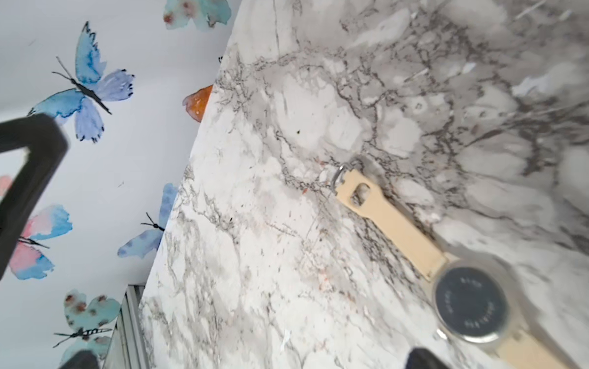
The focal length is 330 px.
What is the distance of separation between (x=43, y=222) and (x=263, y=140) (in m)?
0.361

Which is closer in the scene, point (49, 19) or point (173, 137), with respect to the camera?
point (49, 19)

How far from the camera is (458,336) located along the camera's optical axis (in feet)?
0.520

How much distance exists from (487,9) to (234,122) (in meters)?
0.241

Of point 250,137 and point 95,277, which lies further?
point 95,277

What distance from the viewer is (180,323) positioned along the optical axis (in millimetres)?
365

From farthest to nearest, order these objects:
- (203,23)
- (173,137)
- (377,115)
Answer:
(173,137) → (203,23) → (377,115)

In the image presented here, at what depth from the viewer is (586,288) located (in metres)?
0.138

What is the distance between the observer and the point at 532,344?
5.72 inches

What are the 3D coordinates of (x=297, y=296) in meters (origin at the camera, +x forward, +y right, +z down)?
(0.240, 0.000, 0.075)

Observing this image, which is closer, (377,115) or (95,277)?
(377,115)

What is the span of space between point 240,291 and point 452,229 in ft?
0.605

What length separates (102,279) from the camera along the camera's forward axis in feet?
1.632

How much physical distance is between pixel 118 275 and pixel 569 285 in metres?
0.550

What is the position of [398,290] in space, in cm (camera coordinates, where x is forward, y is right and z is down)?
(18.8, 5.3, 5.3)

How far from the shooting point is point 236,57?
1.263 ft

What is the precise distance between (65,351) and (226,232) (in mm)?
419

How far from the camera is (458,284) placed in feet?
0.536

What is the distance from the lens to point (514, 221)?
158mm

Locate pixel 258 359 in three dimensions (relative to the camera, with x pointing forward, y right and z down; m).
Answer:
(0.256, -0.029, 0.127)

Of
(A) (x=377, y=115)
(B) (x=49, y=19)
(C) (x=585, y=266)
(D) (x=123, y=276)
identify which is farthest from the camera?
(D) (x=123, y=276)

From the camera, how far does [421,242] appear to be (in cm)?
18.4

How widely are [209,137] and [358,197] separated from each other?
0.797 feet
